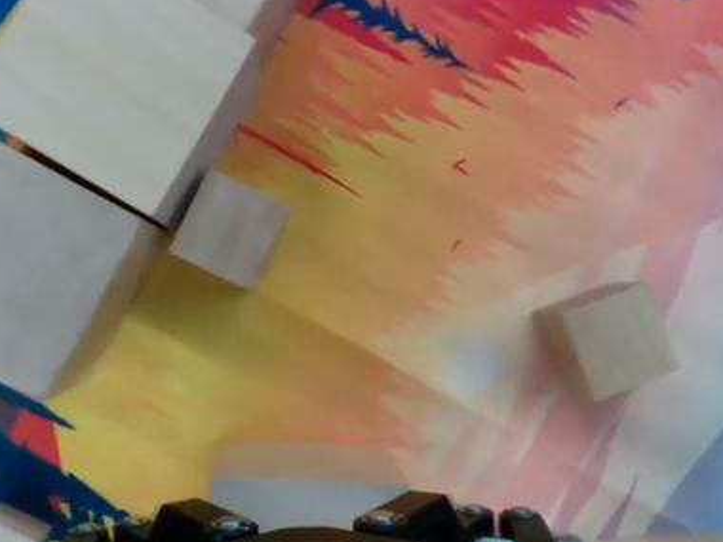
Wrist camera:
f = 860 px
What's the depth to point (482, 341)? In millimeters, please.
307 millimeters
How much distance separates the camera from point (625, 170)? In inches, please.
12.3 inches
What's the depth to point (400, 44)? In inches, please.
12.0 inches
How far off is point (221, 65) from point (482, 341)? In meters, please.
0.134 meters
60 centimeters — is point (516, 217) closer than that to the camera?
Yes
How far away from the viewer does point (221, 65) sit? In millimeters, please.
241 millimeters
